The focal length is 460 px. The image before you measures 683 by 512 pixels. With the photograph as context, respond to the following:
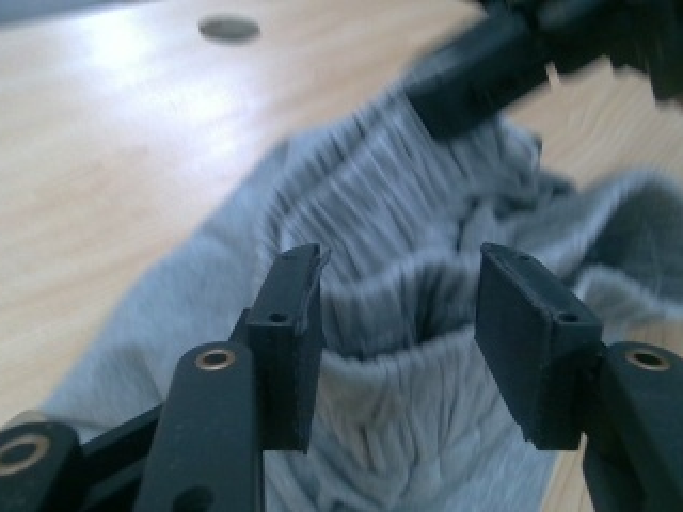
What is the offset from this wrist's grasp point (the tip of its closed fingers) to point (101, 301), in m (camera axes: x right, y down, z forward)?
(-0.115, 0.012, 0.086)

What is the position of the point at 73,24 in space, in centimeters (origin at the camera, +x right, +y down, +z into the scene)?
(-20.6, -17.8, 35.9)

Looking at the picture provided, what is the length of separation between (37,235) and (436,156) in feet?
0.622

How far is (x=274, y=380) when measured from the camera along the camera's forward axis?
0.224ft

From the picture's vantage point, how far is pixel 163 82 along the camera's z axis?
0.318 metres

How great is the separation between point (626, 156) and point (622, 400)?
12.62 inches

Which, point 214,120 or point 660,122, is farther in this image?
point 660,122

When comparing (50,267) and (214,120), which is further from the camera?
(214,120)

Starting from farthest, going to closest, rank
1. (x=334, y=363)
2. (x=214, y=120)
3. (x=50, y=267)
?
(x=214, y=120) → (x=50, y=267) → (x=334, y=363)

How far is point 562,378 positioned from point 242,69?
33.1cm

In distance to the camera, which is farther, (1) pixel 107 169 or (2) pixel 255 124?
(2) pixel 255 124

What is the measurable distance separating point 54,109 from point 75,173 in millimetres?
67

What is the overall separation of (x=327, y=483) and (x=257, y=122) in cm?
24.0

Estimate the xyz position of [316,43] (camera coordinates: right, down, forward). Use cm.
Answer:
(-2.0, -17.5, 38.1)

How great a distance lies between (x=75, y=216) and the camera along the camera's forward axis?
229 millimetres

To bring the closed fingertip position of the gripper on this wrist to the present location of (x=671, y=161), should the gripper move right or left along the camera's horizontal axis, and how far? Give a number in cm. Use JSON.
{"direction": "right", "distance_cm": 22.1}

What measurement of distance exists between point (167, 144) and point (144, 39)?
137mm

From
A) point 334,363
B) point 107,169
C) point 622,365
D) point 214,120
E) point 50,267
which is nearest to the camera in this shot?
point 622,365

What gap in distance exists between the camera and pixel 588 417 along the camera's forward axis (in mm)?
67

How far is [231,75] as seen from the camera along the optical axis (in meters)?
0.333

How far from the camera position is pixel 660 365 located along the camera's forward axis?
0.199 ft

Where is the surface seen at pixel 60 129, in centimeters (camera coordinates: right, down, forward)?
(-16.4, -7.4, 27.3)

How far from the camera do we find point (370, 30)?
0.408 m

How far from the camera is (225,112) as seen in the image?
0.301 metres

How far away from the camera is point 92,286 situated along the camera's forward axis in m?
0.203

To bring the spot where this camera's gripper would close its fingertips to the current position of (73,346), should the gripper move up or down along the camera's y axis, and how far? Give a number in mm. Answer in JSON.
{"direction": "down", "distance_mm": 28}

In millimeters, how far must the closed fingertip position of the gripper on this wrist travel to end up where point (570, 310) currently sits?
51
